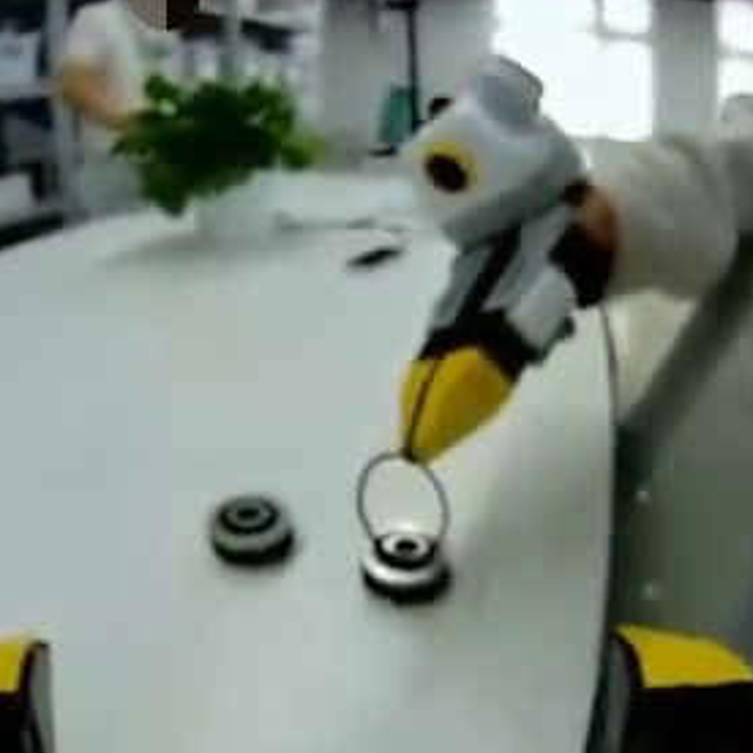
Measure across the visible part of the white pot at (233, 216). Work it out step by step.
Actual span ≈ 12.5 cm
Edges: (204, 232), (271, 201)
Span in pixels = √((271 - 204)² + (232 - 201)²) = 74 px
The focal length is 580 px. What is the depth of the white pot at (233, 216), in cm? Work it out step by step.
Distance from the camera = focal length · actual span / span in pixels = 580 · 12.5 / 74 = 98.0 cm
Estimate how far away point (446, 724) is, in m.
0.190
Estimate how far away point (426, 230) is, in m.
1.042
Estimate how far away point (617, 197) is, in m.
0.262
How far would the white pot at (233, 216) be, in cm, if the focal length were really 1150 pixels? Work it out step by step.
Distance from the camera = focal length · actual span / span in pixels = 1150 · 12.5 / 74 = 194.3 cm
